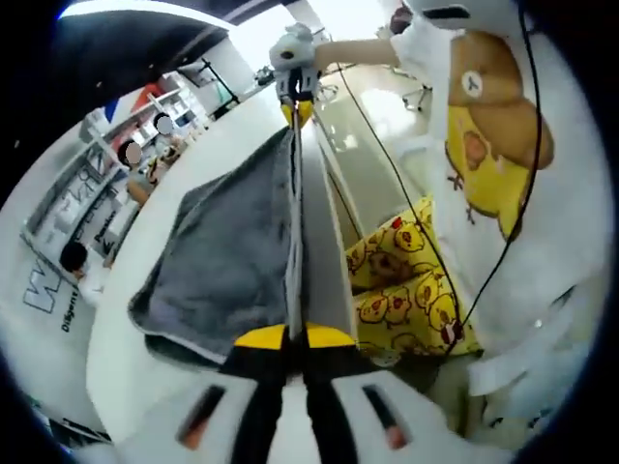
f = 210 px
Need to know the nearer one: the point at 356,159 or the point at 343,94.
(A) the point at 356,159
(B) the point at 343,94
(A) the point at 356,159
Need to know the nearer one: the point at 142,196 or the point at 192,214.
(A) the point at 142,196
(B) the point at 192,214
(B) the point at 192,214
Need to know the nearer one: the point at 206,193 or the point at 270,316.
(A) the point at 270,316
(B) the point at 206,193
(A) the point at 270,316
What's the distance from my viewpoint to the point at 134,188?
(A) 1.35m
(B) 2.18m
(A) 1.35m
